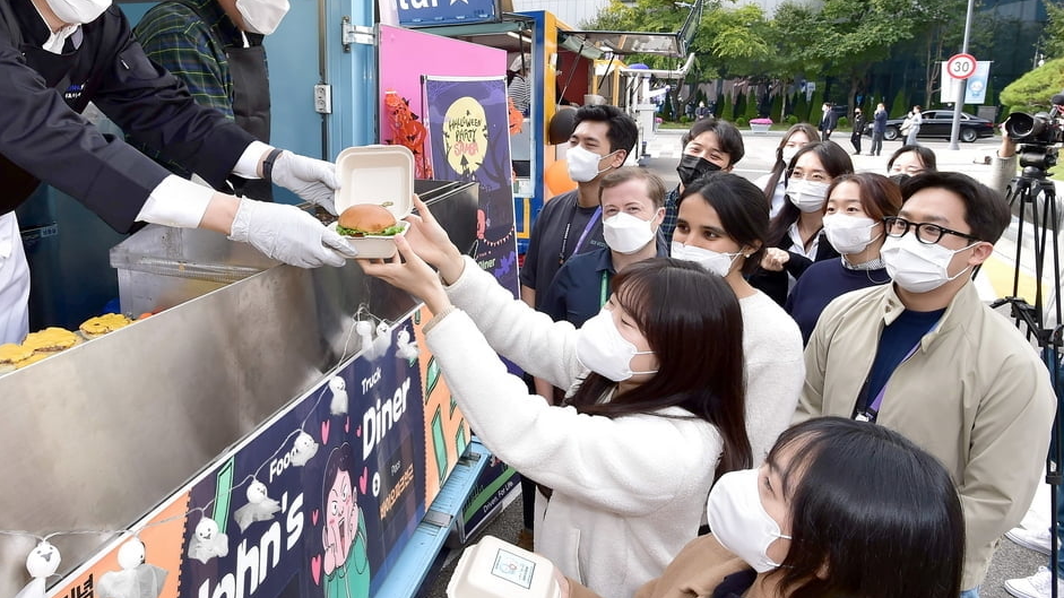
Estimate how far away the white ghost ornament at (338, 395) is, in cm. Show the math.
Opposite edges: (336, 375), (339, 415)
Real size ≈ 9.8 cm
Apparent size = sqrt((339 - 336)^2 + (415 - 375)^2) = 40 px
Focal length ≈ 750 px
Depth = focal length * real size / apparent size = 750 * 9.8 / 40 = 183.8 cm
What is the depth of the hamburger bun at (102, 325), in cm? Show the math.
Opposite edges: (79, 333), (128, 317)
Real size ≈ 11.9 cm
Apparent size = sqrt((128 - 79)^2 + (333 - 317)^2) = 52 px
Depth = focal length * real size / apparent size = 750 * 11.9 / 52 = 171.6 cm
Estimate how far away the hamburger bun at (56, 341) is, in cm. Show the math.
Opposite edges: (22, 348), (78, 333)
Real size ≈ 12.0 cm
Apparent size = sqrt((78 - 22)^2 + (348 - 333)^2) = 58 px
Depth = focal length * real size / apparent size = 750 * 12.0 / 58 = 155.2 cm
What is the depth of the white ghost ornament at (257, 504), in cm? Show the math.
Opposite edges: (239, 529), (275, 500)
Real size ≈ 9.1 cm
Apparent size = sqrt((275 - 239)^2 + (529 - 500)^2) = 46 px
Depth = focal length * real size / apparent size = 750 * 9.1 / 46 = 148.4 cm
